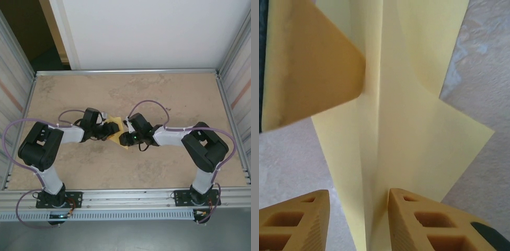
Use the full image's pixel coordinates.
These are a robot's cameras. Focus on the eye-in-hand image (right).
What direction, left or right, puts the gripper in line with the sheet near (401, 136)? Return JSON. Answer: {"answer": "right"}
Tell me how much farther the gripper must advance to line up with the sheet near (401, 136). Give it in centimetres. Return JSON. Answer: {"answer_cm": 2.4}
